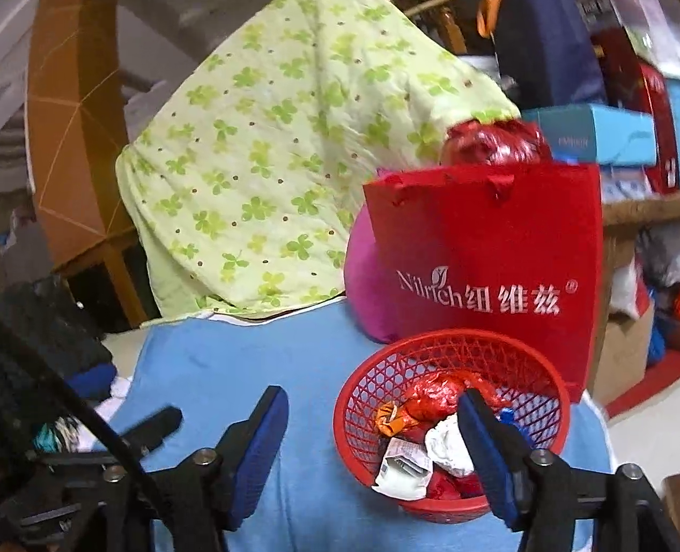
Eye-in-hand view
quick check: pixel 213,370 or pixel 281,26 closer to cam? Format: JSON
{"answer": "pixel 213,370"}
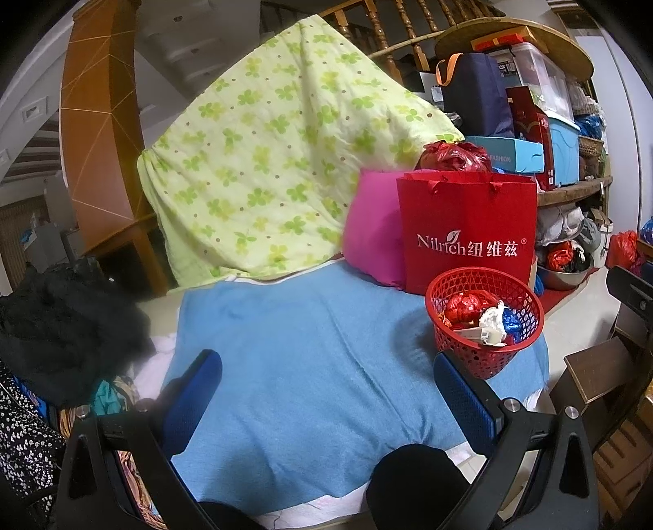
quick check: pixel 329,429 or pixel 485,144 closer to cam? Format: JSON
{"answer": "pixel 329,429"}
